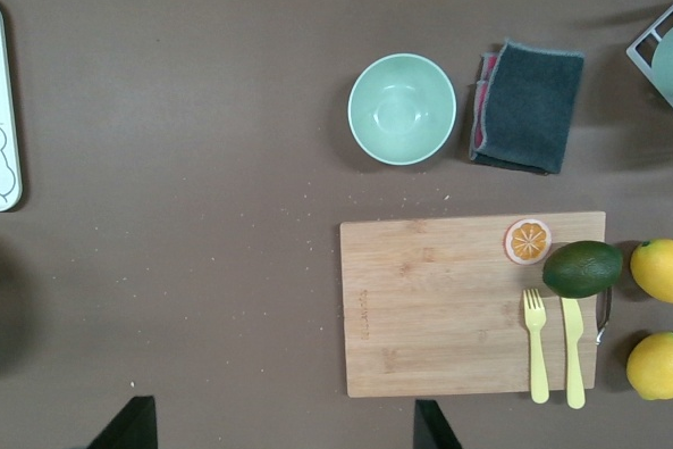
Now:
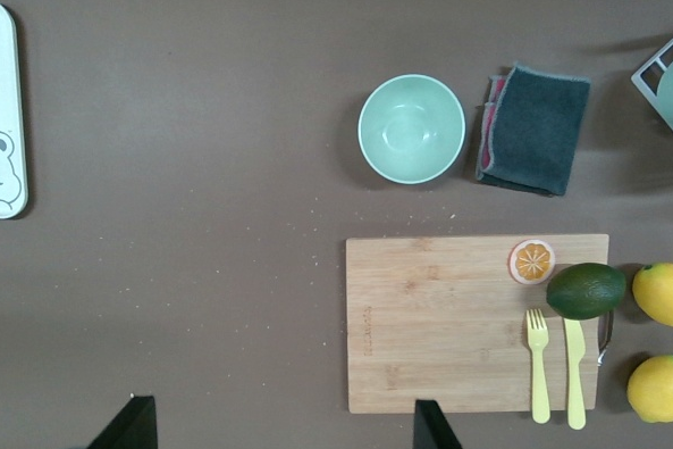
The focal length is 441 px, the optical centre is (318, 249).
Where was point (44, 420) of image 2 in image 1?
[47, 410]
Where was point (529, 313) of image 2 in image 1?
[526, 293]
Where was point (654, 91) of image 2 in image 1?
[649, 64]
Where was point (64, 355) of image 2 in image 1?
[64, 345]
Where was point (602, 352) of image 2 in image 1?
[600, 331]
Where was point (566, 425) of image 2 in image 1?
[566, 405]
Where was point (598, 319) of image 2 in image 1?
[596, 298]
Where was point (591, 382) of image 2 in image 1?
[590, 361]
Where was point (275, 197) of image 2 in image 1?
[268, 182]
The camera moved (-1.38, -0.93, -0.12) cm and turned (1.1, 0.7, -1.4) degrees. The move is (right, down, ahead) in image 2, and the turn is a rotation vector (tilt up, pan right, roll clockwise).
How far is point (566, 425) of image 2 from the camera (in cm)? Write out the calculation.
Same point in image 1: (566, 405)
Lens distortion: small
Corrected for the turn = (566, 405) rotated by (-1.1, -0.7, 1.4) degrees = (557, 419)
Disparity in x = 557 − 566 = -9 px, too small to triangulate
Depth ≈ 60.0 cm
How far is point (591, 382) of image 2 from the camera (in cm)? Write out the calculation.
Same point in image 1: (590, 361)
Lens distortion: small
Corrected for the turn = (590, 361) rotated by (-1.1, -0.7, 1.4) degrees = (581, 376)
Disparity in x = 581 − 591 = -10 px
Pixels from centre = 581 − 318 = 263 px
Depth = (focal length × move right − pixels from centre × move ahead) / disparity = (441 × (-1.38) − 263 × (-0.12)) / (-10) = (-608.58 − (-31.56)) / (-10) = -577.02 / (-10) = 57.7 cm
